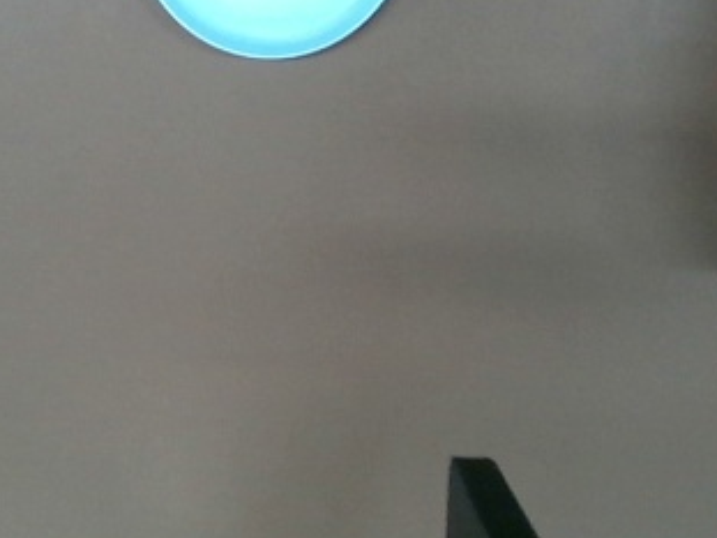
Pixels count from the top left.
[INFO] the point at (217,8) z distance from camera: 23 in
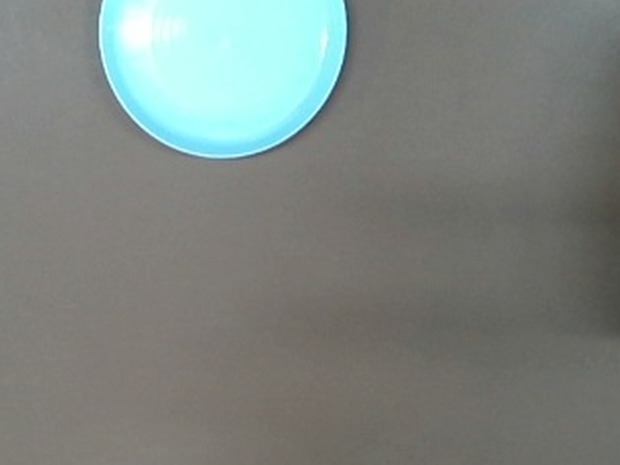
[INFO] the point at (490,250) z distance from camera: 25 in
